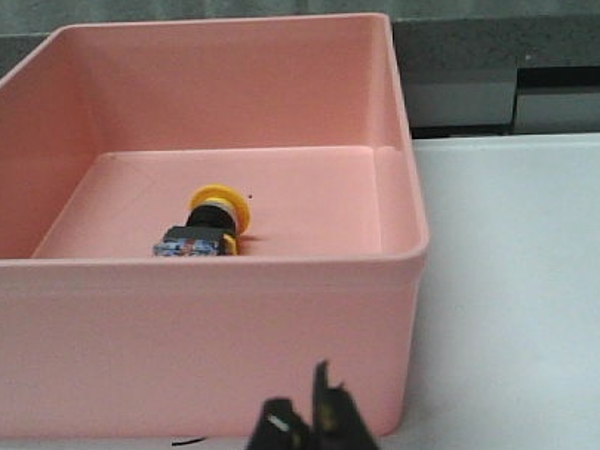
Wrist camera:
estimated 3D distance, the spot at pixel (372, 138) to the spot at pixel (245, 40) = 12.0cm
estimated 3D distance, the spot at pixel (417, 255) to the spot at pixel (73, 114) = 35.5cm
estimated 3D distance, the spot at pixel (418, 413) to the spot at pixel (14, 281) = 18.3cm
